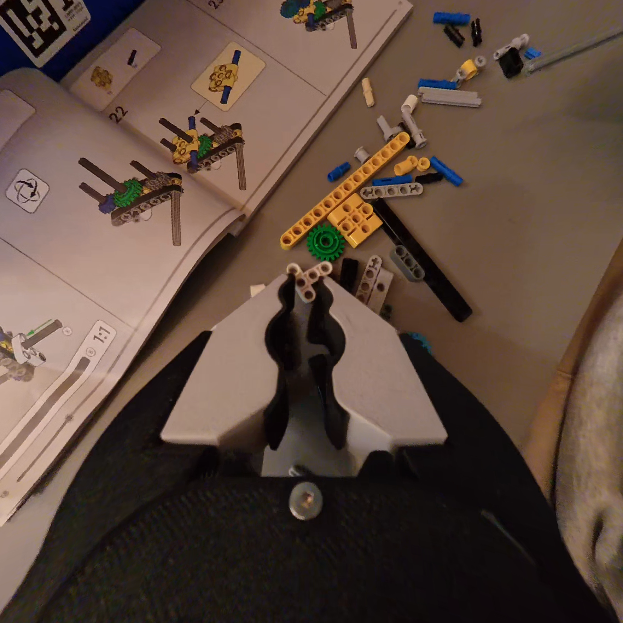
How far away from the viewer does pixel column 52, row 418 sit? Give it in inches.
About 5.3 in from the camera.
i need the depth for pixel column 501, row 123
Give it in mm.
Maybe 188 mm.
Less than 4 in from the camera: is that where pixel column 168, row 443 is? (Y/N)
Y
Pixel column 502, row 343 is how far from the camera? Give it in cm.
I'd say 17.2 cm.
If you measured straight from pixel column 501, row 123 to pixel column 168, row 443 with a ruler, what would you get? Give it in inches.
The distance is about 10.0 in.
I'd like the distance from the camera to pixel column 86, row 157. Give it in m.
Maybe 0.134 m.
